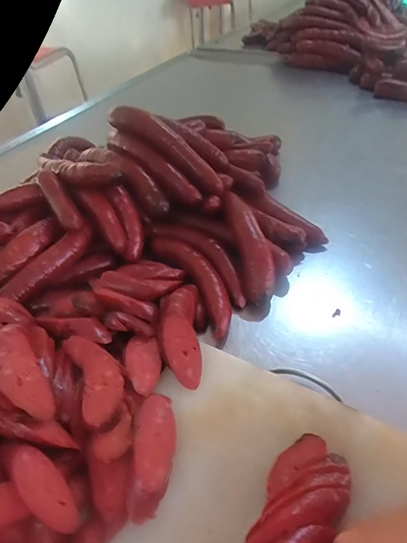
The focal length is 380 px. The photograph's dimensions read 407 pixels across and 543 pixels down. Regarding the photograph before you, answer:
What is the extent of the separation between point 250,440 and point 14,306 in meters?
0.30

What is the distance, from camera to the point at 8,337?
1.228 feet

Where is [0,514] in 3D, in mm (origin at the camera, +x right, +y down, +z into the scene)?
(-162, 194, 303)

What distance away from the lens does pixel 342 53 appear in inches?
49.95

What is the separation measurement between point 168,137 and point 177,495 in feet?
1.67

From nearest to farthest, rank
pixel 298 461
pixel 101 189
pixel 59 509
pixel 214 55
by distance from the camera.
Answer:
pixel 59 509 < pixel 298 461 < pixel 101 189 < pixel 214 55

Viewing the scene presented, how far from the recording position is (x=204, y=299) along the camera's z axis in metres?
0.53

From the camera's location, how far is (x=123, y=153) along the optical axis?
663mm

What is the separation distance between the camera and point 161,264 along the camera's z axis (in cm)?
59.7

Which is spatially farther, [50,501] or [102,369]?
[102,369]

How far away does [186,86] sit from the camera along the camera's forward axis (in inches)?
65.06

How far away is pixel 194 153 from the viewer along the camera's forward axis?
0.63 m

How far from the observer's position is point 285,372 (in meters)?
0.45

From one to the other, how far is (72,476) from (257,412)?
0.19m

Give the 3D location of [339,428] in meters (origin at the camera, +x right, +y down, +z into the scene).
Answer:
(0.137, 0.158, 0.382)

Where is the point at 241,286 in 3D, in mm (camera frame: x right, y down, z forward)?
(54, 21, 540)

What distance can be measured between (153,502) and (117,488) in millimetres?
36

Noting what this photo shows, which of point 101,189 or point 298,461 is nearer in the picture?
point 298,461

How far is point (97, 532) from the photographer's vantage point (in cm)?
32.8

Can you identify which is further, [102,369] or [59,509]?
[102,369]

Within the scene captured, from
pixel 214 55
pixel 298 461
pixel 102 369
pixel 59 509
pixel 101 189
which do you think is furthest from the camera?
pixel 214 55

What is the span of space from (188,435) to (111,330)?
155mm
